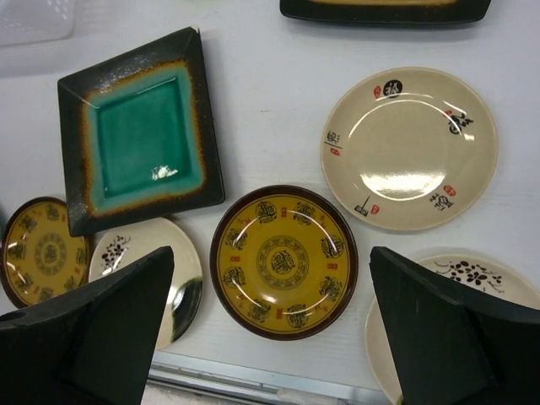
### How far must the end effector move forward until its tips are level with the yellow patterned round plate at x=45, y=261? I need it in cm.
14.9

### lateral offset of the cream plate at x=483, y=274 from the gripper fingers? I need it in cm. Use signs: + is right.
18.1

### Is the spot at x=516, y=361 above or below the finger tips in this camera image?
below

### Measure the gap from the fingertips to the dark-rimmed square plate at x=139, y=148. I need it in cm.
30.3

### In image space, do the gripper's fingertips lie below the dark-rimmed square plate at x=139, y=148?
yes

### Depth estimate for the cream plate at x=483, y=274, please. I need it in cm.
28.1

